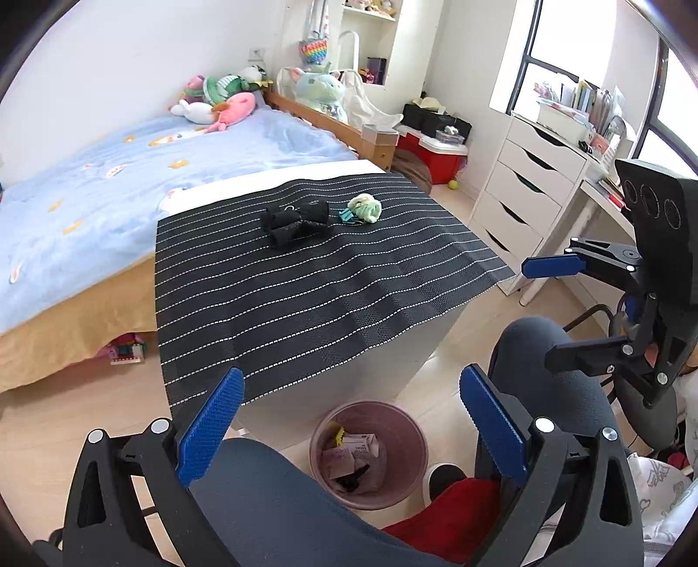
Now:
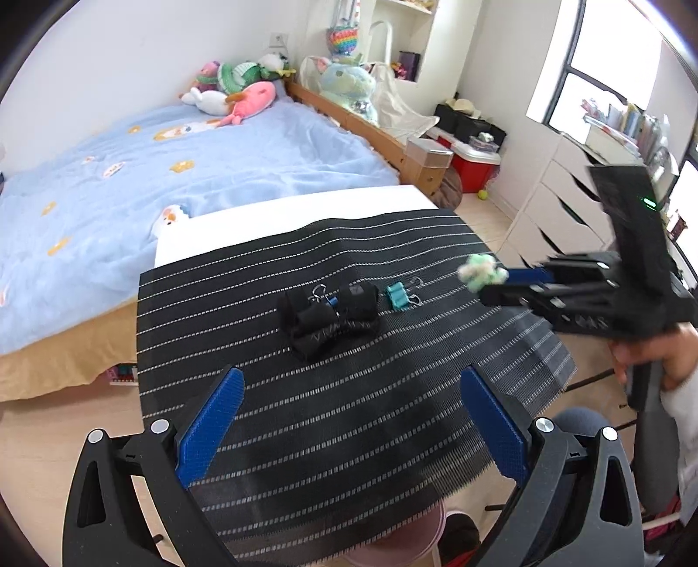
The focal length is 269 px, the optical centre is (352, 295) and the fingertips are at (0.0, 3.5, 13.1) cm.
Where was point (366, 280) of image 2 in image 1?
[322, 201]
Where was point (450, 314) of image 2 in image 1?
[389, 229]
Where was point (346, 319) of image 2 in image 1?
[306, 219]
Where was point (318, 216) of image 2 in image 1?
[291, 179]
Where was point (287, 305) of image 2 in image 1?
[267, 213]
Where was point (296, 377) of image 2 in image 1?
[272, 260]
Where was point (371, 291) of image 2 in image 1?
[323, 204]
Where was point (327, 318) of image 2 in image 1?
[293, 216]
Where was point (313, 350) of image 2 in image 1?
[283, 237]
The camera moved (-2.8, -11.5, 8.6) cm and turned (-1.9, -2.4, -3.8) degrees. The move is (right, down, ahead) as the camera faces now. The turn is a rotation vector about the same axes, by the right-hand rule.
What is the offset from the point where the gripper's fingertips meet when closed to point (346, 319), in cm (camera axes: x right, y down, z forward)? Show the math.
In image 1: (306, 219)
Lens distortion: small
Without the rotation = (306, 219) rotated by (1.9, 2.4, 3.8) degrees = (323, 207)
Parallax in y = 207 - 319 = -112 px
Pixels from centre = 207 - 295 = -88 px
Depth = (focal length · move down - pixels from centre · move ahead) / parallax = (269 · (-11.5) - (-88) · 8.6) / (-112) = (-3093.5 - (-756.8)) / (-112) = -2336.7 / (-112) = 20.9 cm
Right of the camera = (x - centre x) · depth / focal length = (346 - 352) · 20.9 / 269 = -0.5 cm
Down from the camera = (y - centre y) · depth / focal length = (319 - 295) · 20.9 / 269 = 1.9 cm
From the fingertips = (right, down, depth) - fingertips = (-0.5, 1.9, 20.9) - (0.0, 3.5, 13.1) = (-0.5, -1.6, 7.8) cm
Between the fingers? no
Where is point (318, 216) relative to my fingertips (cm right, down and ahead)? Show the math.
In image 1: (291, 179)
Lens distortion: too large to triangulate
Depth by eye ≈ 32.2 cm
Right of the camera ≈ -4.2 cm
Down from the camera ≈ -9.8 cm
From the fingertips = (right, down, depth) - fingertips = (-4.2, -9.8, 32.2) - (0.0, 3.5, 13.1) = (-4.2, -13.3, 19.1) cm
Between the fingers? no
